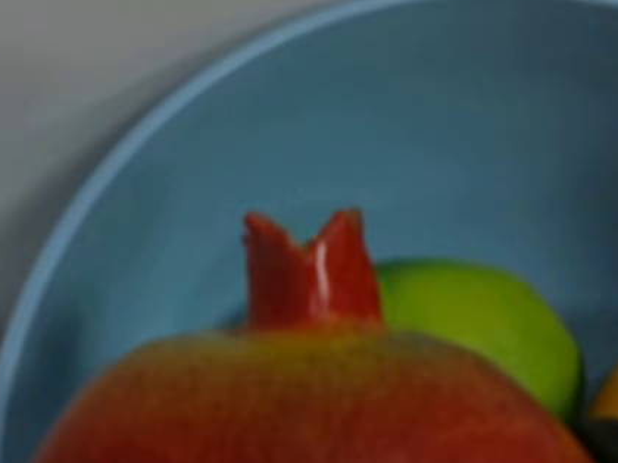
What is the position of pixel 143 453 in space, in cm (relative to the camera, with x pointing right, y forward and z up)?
(-1.7, 8.9, -2.2)

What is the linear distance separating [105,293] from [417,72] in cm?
8.9

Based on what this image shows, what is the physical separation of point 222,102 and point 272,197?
0.043 meters

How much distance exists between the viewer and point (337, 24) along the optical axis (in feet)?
0.622

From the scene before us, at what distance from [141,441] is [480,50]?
0.480 ft

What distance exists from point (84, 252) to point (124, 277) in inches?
0.88

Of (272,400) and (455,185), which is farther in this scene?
(455,185)

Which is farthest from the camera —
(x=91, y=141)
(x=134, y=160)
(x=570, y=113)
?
(x=570, y=113)

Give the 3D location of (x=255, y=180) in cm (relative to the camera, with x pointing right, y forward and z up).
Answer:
(-1.3, 22.0, 1.3)

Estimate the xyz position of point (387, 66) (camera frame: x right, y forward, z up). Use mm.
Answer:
(18, 209, 38)

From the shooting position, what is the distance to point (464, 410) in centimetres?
9.1

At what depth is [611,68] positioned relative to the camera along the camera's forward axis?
0.213 m

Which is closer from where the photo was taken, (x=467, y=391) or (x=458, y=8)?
(x=467, y=391)

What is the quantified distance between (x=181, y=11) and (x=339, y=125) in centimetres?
5.6

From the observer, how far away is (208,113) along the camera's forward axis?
0.189 m

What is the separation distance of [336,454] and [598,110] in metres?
0.164

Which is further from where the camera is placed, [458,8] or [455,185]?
[455,185]

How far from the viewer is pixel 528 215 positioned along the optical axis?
24.7cm

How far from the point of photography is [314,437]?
86mm

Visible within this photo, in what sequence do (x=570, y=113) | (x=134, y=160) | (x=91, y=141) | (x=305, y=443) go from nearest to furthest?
(x=305, y=443), (x=134, y=160), (x=91, y=141), (x=570, y=113)

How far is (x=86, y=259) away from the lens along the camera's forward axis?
173mm

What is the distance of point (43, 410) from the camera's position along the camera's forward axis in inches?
6.52

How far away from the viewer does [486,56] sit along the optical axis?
0.693 feet
